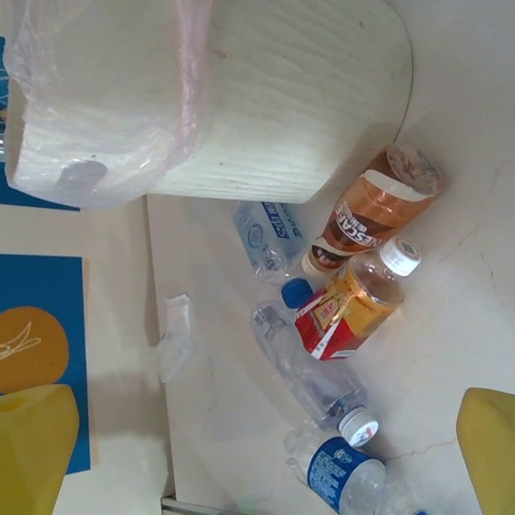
### If one sentence says the white cap seen at (400, 256) is not left of centre and another says the white cap seen at (400, 256) is not right of centre, which sentence is wrong, the second or the first?
A. the second
B. the first
A

### Which direction should a lid resting on the blue cap seen at (296, 292) be shifted in the image to cover the white cap seen at (400, 256) instead, right or left?
A. right
B. left
A

### To pass between the brown-label bottle seen at (400, 182) and the blue cap seen at (296, 292) without going around either, which side of the brown-label bottle seen at (400, 182) should the fingers skim past, right or left?
A. right
B. left
B

